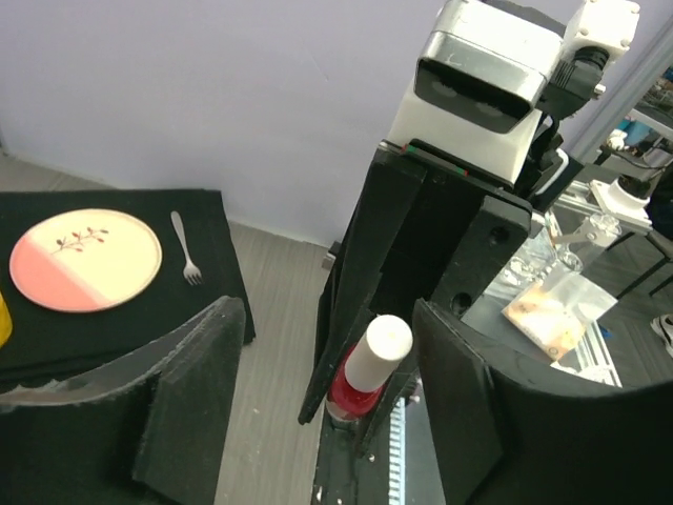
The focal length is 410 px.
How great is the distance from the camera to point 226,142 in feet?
2.46

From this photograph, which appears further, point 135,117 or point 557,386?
point 135,117

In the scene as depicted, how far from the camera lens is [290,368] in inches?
25.21

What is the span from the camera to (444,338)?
10.8cm

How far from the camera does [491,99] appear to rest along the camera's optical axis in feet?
0.46

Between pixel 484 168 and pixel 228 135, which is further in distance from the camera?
pixel 228 135

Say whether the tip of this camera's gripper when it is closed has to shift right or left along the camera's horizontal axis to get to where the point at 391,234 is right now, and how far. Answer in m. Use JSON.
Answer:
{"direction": "right", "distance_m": 0.026}

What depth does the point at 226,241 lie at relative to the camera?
2.504 feet

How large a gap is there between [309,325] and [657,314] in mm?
2601

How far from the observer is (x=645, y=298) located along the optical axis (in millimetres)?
2487

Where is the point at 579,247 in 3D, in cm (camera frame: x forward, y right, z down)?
(87.1, 51.6, -1.5)

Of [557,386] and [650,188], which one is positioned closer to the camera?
[557,386]

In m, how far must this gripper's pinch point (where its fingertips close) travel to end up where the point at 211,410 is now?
0.06

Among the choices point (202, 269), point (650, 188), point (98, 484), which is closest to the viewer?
point (98, 484)

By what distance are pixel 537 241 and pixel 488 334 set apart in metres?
0.30

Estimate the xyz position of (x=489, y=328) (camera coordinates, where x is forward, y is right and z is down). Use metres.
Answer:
(0.817, 0.302, 0.147)

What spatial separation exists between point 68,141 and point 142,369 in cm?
88.1

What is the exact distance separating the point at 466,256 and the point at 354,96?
56.0cm

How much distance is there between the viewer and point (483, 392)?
8.1cm

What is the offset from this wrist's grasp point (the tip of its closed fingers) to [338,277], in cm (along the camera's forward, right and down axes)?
(6.3, 0.4, -0.7)

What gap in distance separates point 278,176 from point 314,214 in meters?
0.11

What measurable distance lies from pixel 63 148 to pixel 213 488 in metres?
0.89

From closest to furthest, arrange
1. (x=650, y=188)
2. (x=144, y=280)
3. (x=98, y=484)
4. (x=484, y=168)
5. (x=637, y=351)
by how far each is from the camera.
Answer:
(x=98, y=484), (x=484, y=168), (x=144, y=280), (x=650, y=188), (x=637, y=351)

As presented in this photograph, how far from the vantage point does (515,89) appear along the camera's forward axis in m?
0.13

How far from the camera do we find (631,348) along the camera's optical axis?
213.4cm

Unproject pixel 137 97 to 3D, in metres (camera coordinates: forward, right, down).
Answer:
(0.705, -0.345, -0.271)

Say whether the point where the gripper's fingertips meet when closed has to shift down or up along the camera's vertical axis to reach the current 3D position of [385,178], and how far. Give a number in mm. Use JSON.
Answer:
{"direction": "up", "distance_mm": 49}
